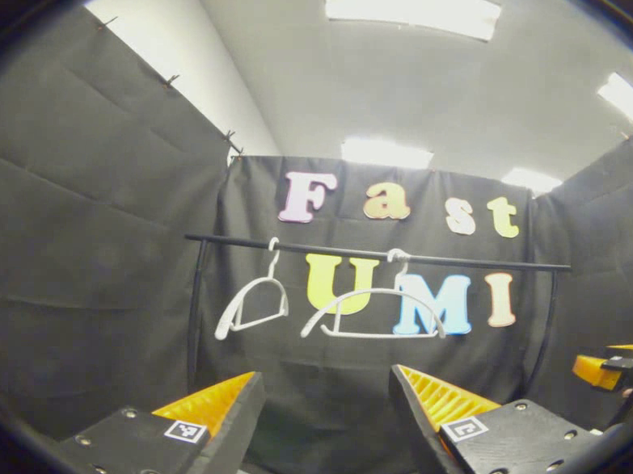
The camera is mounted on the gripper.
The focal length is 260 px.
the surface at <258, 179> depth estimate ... 1.43 metres.
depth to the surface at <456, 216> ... 1.25 metres.
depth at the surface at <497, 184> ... 1.29 metres.
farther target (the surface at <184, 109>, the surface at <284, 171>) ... The surface at <284, 171>.
